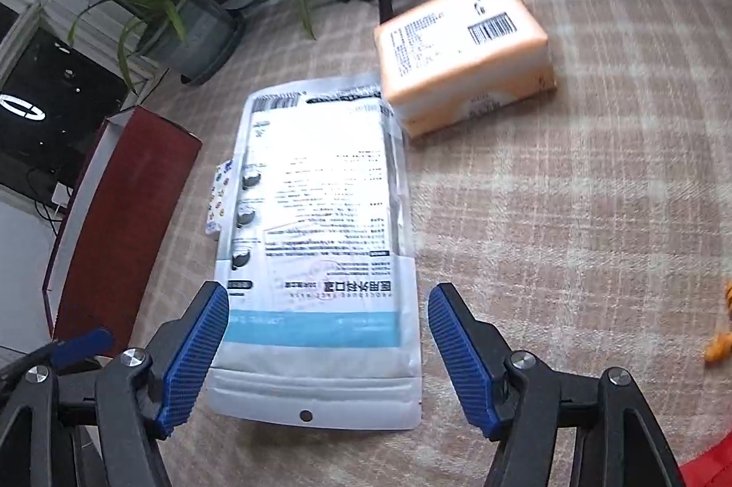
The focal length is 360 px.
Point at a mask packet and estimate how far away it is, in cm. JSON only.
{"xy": [319, 243], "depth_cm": 20.5}
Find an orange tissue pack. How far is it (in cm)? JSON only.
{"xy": [462, 52], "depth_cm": 18.7}
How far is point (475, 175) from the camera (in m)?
0.203
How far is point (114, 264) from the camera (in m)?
0.360
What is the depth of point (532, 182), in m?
0.179
